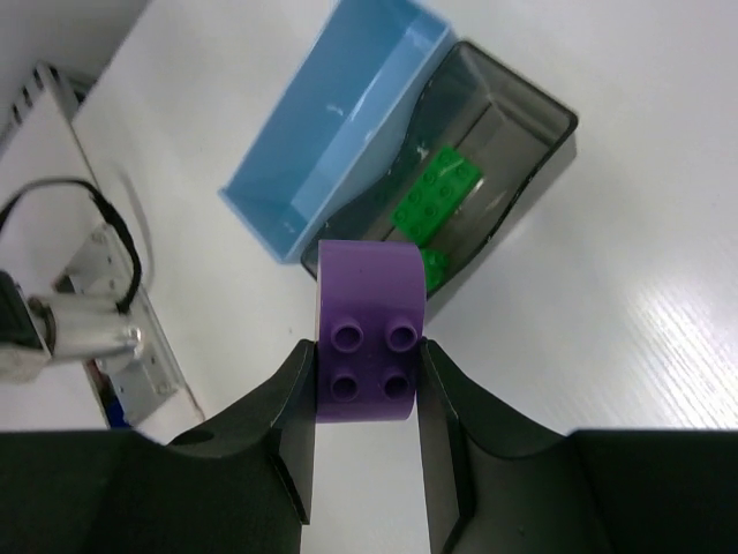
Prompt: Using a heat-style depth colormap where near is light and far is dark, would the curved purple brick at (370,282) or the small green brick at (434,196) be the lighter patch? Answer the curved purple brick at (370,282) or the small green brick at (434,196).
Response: the curved purple brick

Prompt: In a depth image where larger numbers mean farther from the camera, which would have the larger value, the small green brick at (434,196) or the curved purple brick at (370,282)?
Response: the small green brick

